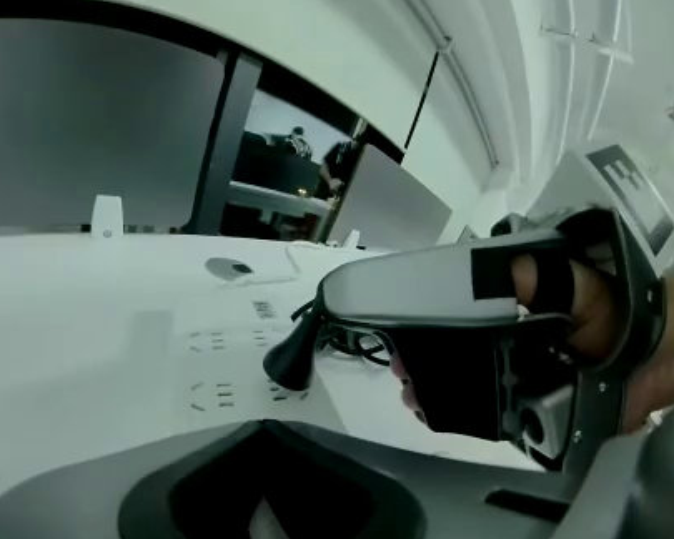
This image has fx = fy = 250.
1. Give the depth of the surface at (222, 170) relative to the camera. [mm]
Depth: 624 millimeters.
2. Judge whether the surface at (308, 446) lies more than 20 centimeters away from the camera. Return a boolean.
False
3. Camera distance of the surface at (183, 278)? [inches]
9.4 inches.
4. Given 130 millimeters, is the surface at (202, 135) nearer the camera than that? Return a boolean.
False
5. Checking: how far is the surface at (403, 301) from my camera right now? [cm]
That's 9.9 centimeters.
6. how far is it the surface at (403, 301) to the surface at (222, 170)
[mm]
I'd say 684 millimeters.
